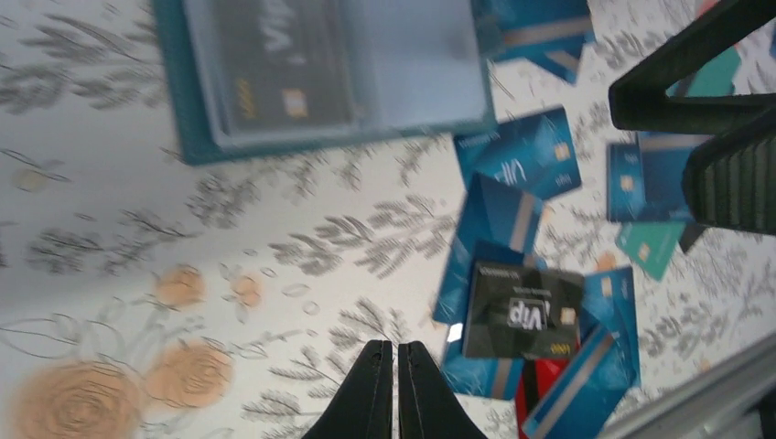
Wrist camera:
Query: To push the blue card at [523, 155] closer to the large VIP card at [281, 41], which way in the camera image should the gripper shove it, left or right?
Result: Left.
Query: Which side of the large VIP card at [281, 41], left or right in the image, would need padding to protect it from a sideways knock against the black card at [523, 299]?
Result: Right.
